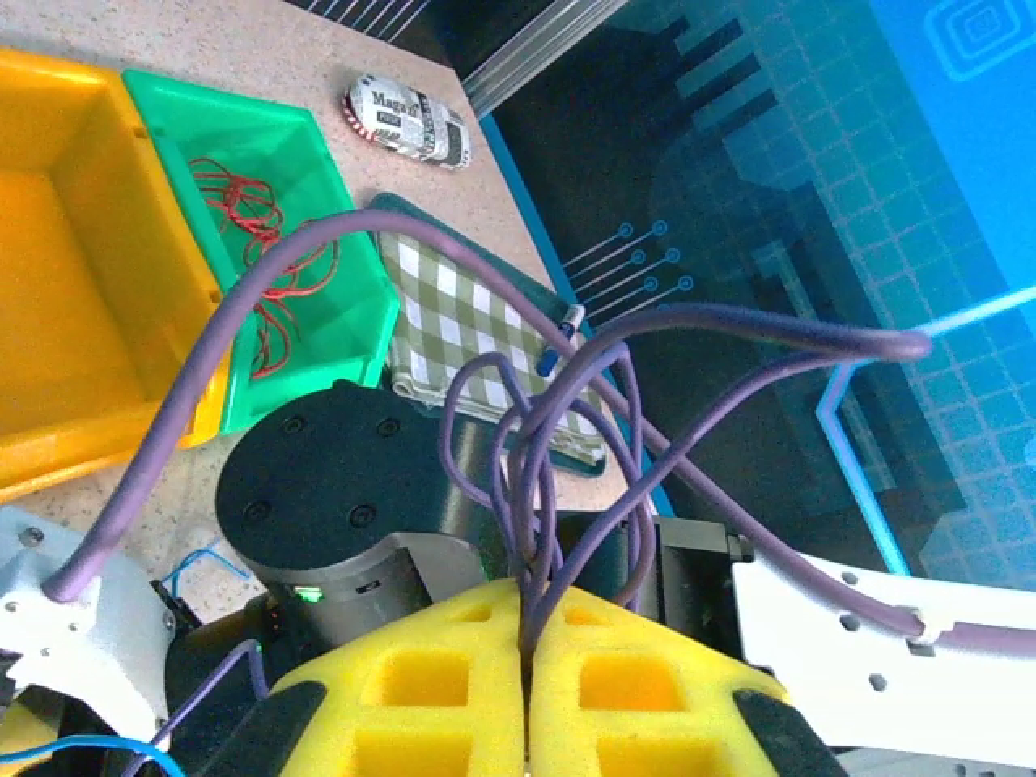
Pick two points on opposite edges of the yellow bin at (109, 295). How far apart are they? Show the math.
True size ≈ 18.6 cm
Edges: (110, 72), (110, 463)
Size in the image = 463 - 72 = 391 px
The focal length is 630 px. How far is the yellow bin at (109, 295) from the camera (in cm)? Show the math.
Distance = focal length × true size / size in the image = 630 × 18.6 / 391 = 30.0 cm
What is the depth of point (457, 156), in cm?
64.6
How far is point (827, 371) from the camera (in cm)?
68.7
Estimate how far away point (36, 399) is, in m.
0.290
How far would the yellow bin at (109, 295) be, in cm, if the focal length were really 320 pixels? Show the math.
Distance = focal length × true size / size in the image = 320 × 18.6 / 391 = 15.2 cm
